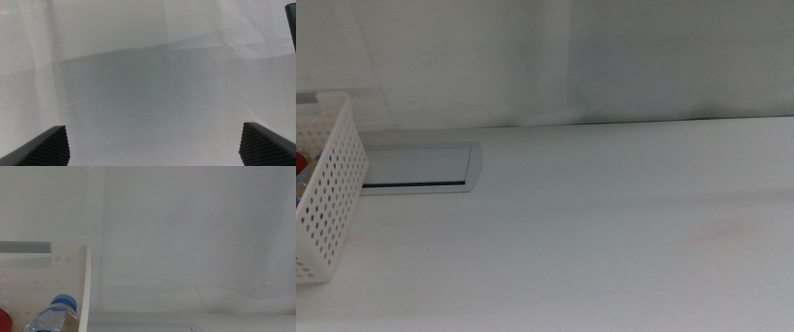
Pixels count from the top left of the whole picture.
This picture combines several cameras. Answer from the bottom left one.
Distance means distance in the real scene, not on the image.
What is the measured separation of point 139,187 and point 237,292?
25.2cm

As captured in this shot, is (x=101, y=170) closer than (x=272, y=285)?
Yes

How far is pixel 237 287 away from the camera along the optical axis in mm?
605

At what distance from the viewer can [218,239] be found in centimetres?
56.6

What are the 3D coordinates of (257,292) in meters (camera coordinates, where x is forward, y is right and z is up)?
(0.612, 0.188, -0.076)

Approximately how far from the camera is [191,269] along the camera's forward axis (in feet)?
1.916

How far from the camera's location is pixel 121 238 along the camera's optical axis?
0.556m

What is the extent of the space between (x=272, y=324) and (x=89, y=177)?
14.60 inches

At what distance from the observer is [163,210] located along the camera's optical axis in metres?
0.545

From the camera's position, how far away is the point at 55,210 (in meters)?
0.527

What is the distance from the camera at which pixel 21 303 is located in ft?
1.643

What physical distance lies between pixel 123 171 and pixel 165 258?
16.0 cm

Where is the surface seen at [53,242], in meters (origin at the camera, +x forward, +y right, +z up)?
(0.542, -0.152, 0.011)

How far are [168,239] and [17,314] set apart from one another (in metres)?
0.266

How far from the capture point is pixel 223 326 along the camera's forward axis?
0.546 meters
